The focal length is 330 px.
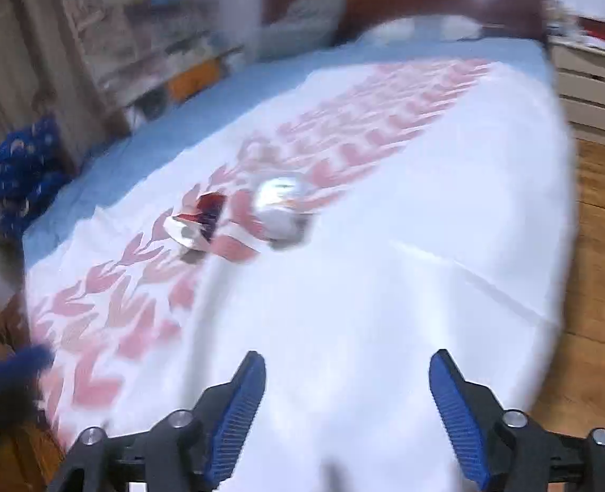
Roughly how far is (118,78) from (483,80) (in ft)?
7.475

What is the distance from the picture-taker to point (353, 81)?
34.47 inches

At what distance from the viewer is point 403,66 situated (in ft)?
2.783

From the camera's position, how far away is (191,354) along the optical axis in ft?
0.745

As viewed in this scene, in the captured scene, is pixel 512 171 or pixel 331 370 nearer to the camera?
pixel 331 370

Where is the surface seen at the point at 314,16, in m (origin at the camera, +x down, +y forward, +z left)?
(-1.342, 1.560, -0.017)

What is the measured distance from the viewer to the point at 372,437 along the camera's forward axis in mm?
160

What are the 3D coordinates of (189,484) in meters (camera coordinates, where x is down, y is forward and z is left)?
(0.050, 0.053, 0.027)

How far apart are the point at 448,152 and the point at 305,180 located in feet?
0.679

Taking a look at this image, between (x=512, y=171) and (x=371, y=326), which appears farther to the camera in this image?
(x=512, y=171)

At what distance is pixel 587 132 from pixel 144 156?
194.9cm

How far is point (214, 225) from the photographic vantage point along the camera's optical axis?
37.0 cm

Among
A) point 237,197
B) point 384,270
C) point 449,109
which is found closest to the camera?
point 384,270

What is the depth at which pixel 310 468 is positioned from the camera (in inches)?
6.07

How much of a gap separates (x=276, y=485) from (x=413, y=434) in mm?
86

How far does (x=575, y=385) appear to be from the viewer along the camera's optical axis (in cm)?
49.2

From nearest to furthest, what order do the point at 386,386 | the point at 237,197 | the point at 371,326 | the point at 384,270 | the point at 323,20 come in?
the point at 386,386, the point at 371,326, the point at 384,270, the point at 237,197, the point at 323,20

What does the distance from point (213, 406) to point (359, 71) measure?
106.5cm

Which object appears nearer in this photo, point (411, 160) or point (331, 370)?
point (331, 370)

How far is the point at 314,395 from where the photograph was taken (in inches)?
7.42

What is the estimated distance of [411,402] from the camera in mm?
171

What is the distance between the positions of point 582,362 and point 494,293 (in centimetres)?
64.2

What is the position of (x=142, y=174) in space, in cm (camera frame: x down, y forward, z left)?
(-20.9, 83.8, 46.1)
